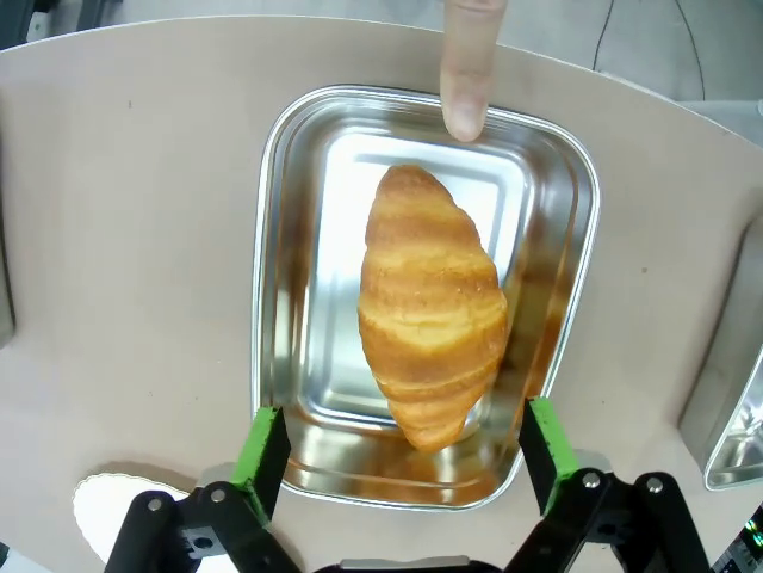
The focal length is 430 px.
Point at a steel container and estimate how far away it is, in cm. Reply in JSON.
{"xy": [286, 287], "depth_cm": 19.8}
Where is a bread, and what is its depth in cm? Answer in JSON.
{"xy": [428, 303], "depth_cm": 16.0}
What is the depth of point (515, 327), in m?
0.21
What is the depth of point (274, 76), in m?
0.18
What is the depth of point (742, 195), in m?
0.19
